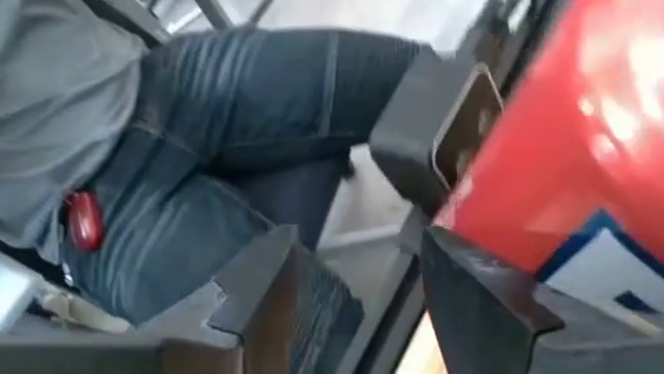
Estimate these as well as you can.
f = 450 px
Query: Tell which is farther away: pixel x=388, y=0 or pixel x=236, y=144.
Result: Pixel x=388, y=0
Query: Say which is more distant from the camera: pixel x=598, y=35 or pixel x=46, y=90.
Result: Pixel x=46, y=90
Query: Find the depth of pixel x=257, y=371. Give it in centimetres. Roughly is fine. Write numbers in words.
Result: Seven centimetres
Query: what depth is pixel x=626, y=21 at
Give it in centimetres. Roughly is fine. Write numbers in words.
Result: Six centimetres
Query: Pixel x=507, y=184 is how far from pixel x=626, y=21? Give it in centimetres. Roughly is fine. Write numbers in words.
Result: Three centimetres
